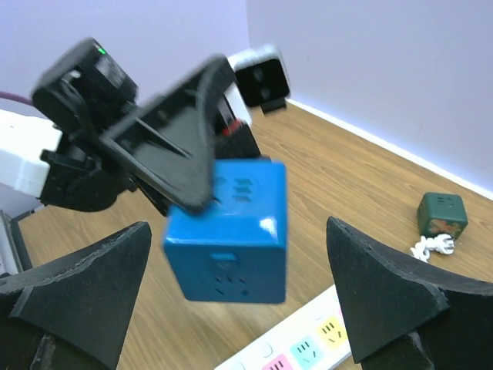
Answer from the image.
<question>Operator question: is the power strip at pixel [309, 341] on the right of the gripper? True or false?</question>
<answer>true</answer>
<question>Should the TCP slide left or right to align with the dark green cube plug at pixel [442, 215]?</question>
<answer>Pretty sure it's right.</answer>
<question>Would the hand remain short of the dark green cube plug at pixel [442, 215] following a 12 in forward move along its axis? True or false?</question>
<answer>false</answer>
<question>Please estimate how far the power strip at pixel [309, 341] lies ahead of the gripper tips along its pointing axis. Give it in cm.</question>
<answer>I'd say 1.7 cm.</answer>
